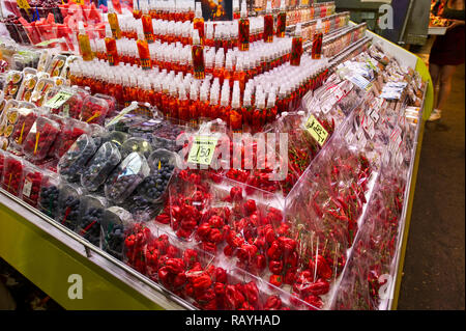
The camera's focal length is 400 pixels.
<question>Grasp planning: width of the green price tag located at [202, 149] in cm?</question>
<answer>7.8 centimeters</answer>
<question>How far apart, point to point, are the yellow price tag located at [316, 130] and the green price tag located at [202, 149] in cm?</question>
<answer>31.7 centimeters</answer>
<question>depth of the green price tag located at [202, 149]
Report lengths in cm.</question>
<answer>97.6 centimeters</answer>
